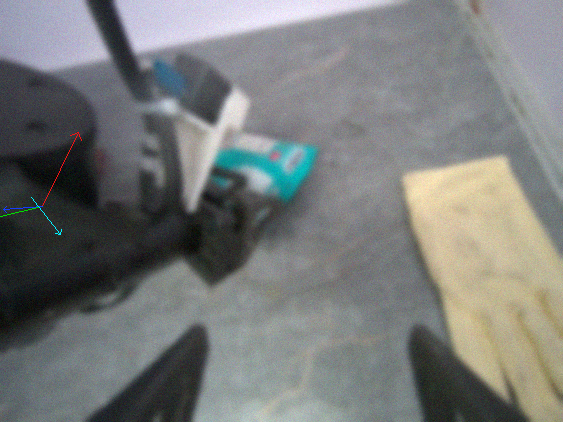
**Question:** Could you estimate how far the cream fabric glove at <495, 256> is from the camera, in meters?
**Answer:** Maybe 0.231 m.

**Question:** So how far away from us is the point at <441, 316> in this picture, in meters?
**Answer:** Around 0.235 m.

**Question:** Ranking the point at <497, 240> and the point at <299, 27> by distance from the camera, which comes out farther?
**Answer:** My answer is the point at <299, 27>.

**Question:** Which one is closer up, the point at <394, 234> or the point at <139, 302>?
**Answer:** The point at <394, 234>, by the look of it.

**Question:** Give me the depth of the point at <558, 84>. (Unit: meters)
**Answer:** That's 0.305 m.

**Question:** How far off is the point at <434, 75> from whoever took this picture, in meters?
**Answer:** Roughly 0.355 m.

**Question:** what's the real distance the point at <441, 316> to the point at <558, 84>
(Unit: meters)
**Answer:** Close to 0.383 m.

